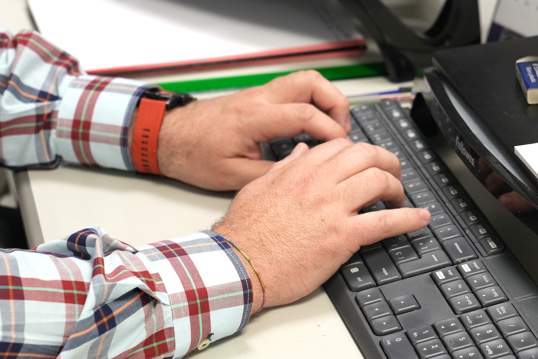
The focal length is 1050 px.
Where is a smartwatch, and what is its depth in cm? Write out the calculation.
Location: (152, 126)
Endpoints: (137, 171), (164, 92)
Size in pixels = √((164 − 137)² + (171 − 92)²) = 83 px
Physical size ≈ 7.8 cm
Distance = focal length × physical size / size in pixels = 1050 × 7.8 / 83 = 98.7 cm
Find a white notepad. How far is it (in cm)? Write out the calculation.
Location: (190, 23)
Endpoints: (36, 23), (354, 25)
Size in pixels = √((354 − 36)² + (25 − 23)²) = 318 px
Physical size ≈ 34.5 cm
Distance = focal length × physical size / size in pixels = 1050 × 34.5 / 318 = 113.9 cm
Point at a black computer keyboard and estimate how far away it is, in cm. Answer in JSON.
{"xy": [444, 293], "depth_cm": 82.0}
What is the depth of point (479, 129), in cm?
88.2
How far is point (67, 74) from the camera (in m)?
1.013
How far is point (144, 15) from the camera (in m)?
1.151
